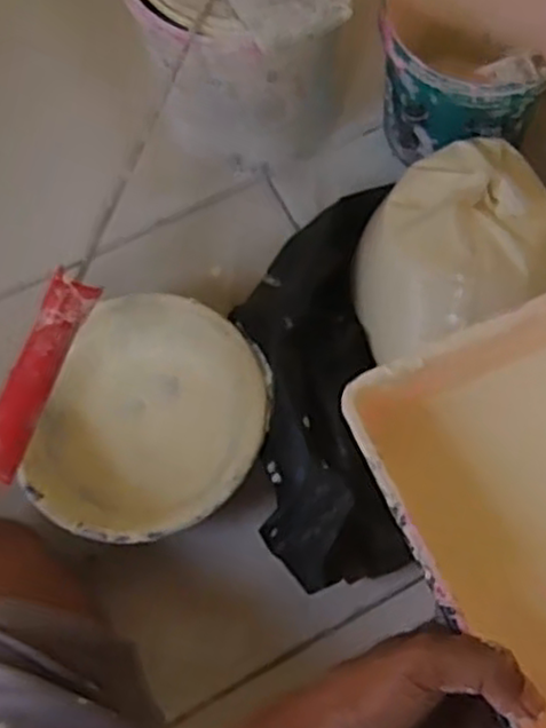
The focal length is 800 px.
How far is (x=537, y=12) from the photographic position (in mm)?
694

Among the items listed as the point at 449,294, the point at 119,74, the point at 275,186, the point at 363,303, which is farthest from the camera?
the point at 119,74

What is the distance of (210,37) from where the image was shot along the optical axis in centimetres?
62.4

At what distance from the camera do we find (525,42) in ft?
2.369

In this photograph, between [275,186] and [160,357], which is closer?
[160,357]

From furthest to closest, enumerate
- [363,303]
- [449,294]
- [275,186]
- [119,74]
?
[119,74]
[275,186]
[363,303]
[449,294]

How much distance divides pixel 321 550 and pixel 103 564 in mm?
206

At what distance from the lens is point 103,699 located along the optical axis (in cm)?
50.3

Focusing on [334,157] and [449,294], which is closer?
[449,294]

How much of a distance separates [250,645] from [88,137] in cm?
57.8

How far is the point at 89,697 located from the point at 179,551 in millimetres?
201

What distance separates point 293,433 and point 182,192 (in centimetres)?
29.6

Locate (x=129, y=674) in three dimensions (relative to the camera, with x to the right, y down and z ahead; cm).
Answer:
(-9.4, 20.8, 55.7)

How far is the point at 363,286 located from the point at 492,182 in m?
0.147

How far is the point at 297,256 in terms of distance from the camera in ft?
2.312

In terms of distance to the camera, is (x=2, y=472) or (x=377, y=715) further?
(x=2, y=472)

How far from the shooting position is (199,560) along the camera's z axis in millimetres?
687

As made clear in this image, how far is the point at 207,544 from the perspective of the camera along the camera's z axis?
0.687 meters

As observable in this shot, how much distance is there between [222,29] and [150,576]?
444 mm

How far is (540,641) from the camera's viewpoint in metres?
0.364

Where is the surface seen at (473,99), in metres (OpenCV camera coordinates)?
(0.167, -0.222, 0.647)

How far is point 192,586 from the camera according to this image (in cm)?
68.5

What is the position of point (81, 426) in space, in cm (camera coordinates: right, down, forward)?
(-16.1, 5.3, 71.3)
